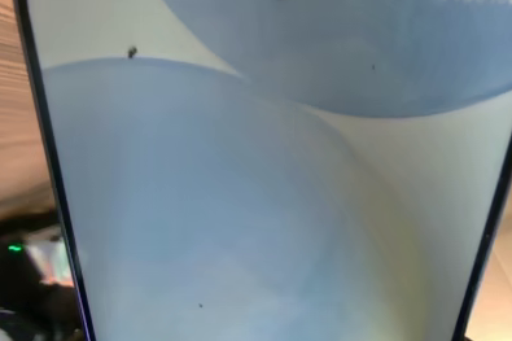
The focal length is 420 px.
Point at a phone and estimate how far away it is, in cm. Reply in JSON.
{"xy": [284, 108], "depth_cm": 6.4}
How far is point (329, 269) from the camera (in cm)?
7.6
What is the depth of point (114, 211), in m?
0.072
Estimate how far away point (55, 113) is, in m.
0.066
